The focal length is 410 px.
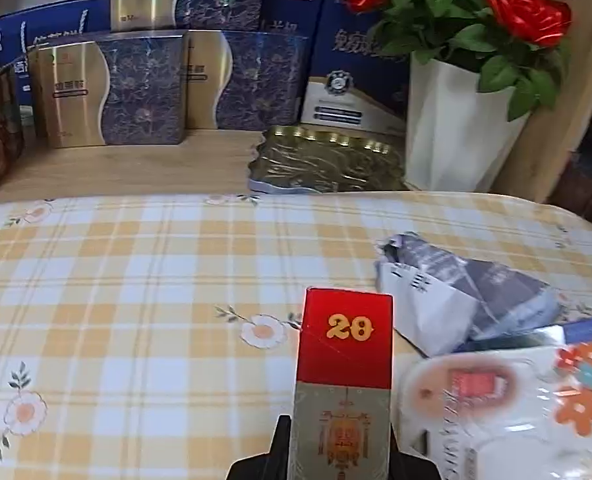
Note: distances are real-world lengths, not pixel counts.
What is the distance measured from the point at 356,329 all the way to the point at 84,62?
56.2cm

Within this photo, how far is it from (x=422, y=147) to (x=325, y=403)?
47.6 cm

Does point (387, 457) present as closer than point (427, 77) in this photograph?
Yes

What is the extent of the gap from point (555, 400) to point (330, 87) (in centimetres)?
58.8

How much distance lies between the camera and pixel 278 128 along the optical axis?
24.78 inches

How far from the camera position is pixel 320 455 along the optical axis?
3.17 inches

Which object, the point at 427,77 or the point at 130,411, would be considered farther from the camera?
the point at 427,77

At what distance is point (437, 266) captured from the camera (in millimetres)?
264

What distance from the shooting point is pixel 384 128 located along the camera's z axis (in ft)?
2.297

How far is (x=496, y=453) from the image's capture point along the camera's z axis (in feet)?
0.550

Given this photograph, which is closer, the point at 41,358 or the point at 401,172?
the point at 41,358

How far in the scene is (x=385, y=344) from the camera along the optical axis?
0.305 feet

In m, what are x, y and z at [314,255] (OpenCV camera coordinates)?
(0.015, 0.013, 0.344)

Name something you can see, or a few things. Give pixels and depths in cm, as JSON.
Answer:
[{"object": "tall red box", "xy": [341, 463], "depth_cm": 7.9}]

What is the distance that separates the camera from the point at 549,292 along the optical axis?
0.769 ft

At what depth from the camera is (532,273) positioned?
0.381 metres

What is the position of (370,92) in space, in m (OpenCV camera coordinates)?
(0.121, -0.259, 0.662)

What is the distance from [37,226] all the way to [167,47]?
0.948ft
